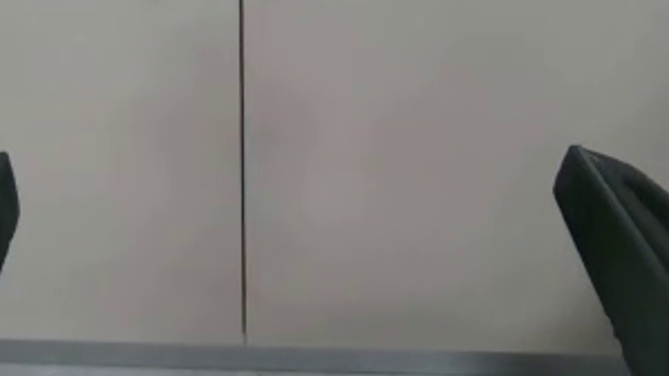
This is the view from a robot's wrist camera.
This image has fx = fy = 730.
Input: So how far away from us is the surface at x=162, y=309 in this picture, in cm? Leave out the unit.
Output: 74.5
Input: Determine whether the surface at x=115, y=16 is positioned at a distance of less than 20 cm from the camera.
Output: No.
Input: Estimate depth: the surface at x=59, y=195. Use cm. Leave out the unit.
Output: 63.6
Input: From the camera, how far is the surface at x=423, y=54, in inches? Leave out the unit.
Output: 22.6
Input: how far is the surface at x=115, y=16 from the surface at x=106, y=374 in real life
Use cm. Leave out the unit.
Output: 50.7
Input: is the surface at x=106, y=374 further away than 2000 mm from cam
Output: No.
